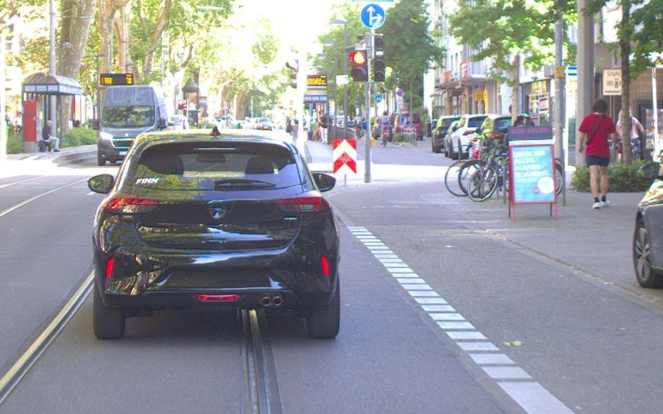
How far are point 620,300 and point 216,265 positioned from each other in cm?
554

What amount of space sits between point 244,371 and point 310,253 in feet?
3.52

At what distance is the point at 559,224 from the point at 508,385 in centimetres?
1682

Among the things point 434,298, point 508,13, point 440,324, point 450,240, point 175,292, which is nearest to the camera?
point 175,292

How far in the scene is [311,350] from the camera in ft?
43.2

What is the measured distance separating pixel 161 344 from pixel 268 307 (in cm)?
106

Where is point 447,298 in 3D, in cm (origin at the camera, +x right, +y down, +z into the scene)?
(100, 79, 1724)

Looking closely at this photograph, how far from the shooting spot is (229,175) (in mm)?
13155

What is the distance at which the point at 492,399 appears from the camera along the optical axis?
11.1 m

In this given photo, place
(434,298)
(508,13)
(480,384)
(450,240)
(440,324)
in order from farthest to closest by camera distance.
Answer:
(508,13), (450,240), (434,298), (440,324), (480,384)

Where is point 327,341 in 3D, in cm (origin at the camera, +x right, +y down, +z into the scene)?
(-3, 91, 1350)

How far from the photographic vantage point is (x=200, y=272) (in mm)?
12766

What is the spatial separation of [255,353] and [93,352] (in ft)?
3.50

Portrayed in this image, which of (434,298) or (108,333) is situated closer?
(108,333)

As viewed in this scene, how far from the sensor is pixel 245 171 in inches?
518

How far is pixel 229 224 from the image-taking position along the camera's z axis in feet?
42.4

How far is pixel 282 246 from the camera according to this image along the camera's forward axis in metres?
12.8

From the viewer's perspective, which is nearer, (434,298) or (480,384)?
(480,384)

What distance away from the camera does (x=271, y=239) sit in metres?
12.9

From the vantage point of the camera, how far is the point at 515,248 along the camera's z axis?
2395 cm

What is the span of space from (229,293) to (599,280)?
7428mm

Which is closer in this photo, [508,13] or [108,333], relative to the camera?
[108,333]

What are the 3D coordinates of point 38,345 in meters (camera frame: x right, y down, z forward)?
(-1.97, 0.93, 13.38)
